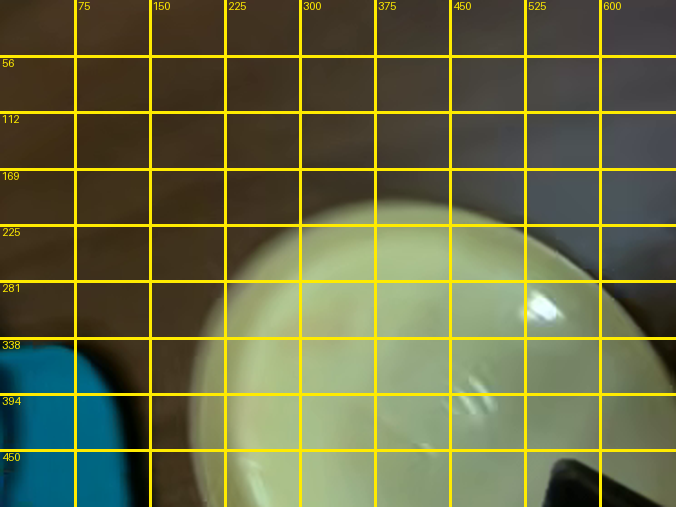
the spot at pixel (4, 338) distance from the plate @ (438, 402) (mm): 270
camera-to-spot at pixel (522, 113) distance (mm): 223
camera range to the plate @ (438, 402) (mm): 225
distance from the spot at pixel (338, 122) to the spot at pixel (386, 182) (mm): 33
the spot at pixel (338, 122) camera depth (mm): 252
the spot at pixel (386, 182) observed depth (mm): 243
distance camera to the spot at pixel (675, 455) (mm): 194
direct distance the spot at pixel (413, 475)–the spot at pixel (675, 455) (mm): 86
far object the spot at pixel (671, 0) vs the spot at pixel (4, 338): spot at pixel (4, 338)
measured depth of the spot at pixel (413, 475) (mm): 230
